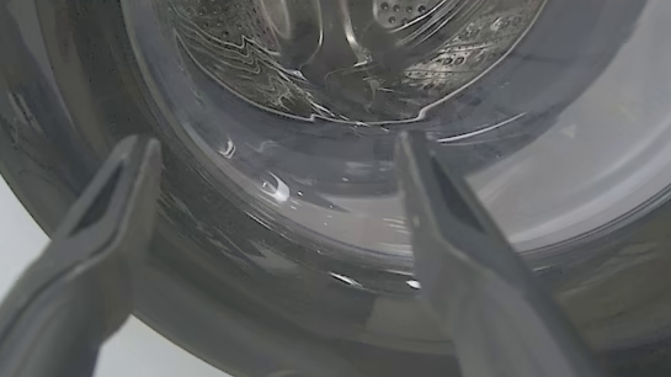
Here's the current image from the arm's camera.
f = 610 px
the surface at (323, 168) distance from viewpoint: 43 cm
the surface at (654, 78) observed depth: 41 cm
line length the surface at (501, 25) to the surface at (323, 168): 16 cm
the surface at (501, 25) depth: 41 cm
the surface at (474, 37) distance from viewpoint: 41 cm
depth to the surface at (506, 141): 44 cm
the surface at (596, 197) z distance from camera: 43 cm
